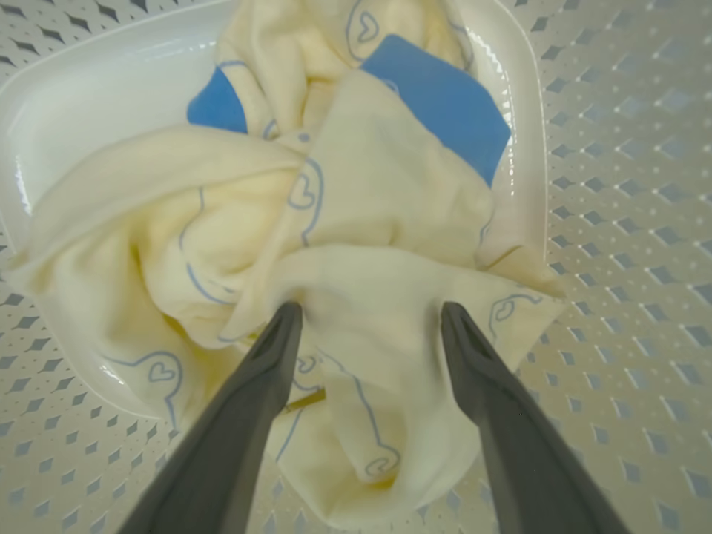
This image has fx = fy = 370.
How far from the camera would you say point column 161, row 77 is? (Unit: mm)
178
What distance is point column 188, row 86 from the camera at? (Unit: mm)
179
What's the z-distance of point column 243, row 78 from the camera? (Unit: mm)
148
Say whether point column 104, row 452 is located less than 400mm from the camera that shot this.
yes
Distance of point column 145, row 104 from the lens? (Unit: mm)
185
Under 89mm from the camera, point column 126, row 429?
no
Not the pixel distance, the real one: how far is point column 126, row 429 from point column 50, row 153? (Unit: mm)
155
